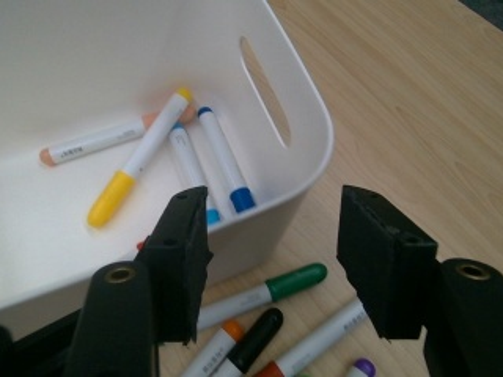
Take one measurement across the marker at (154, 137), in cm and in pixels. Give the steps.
Physical size ~ 13.7 cm
Edges: (93, 225), (188, 89)
Apparent size = sqrt((188 - 93)**2 + (225 - 89)**2) = 166 px
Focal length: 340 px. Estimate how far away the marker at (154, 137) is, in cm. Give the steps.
Distance from the camera = focal length * physical size / apparent size = 340 * 13.7 / 166 = 28.1 cm
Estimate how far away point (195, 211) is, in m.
0.09
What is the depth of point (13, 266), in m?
0.25
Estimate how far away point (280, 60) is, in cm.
17.2
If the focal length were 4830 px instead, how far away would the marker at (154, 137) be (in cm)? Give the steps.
Distance from the camera = focal length * physical size / apparent size = 4830 * 13.7 / 166 = 398.6 cm
